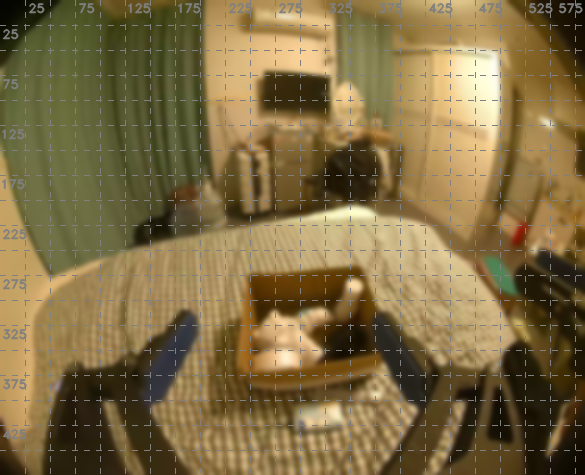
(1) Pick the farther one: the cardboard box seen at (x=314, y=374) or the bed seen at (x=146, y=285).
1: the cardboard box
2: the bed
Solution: 2
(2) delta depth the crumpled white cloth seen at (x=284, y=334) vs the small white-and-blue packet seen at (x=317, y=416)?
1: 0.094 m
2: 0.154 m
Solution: 1
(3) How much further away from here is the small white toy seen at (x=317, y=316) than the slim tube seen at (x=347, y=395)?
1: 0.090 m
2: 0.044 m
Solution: 1
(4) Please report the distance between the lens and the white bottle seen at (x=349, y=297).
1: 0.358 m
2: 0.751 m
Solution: 1
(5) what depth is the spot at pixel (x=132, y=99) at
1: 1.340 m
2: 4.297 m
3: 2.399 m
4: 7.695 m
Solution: 1
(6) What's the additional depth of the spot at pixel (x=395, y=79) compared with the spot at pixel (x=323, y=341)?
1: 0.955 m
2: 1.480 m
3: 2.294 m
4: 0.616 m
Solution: 2
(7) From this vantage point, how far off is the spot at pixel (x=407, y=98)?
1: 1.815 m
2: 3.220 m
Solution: 1
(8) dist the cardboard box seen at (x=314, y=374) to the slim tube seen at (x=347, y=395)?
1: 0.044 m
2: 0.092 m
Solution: 2
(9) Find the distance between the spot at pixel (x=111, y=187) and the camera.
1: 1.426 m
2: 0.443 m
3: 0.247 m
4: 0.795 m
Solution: 1
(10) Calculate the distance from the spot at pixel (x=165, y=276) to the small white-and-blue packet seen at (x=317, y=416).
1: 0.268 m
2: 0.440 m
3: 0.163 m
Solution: 2
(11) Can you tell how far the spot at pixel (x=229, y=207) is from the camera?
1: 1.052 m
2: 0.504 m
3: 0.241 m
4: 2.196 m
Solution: 4
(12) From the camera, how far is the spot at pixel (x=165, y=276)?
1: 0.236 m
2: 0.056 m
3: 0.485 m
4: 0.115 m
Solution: 3
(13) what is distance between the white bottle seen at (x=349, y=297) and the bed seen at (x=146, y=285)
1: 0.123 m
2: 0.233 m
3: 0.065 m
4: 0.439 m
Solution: 4
